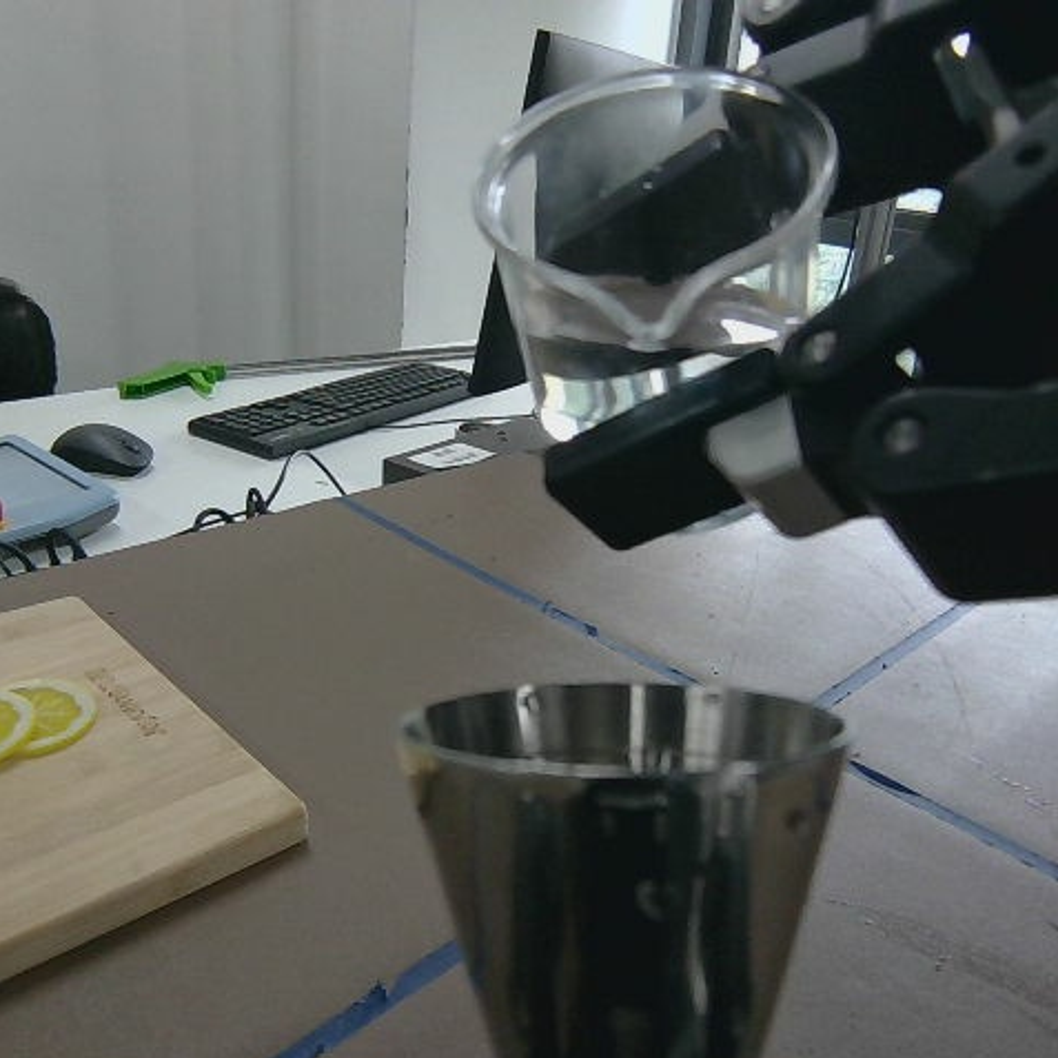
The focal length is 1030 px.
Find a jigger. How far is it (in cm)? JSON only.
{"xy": [624, 830], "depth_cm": 9.3}
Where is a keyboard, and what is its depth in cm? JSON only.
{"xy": [302, 420], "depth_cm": 124.1}
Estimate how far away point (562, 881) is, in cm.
9.6
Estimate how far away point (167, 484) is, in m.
1.057
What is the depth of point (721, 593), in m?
0.695
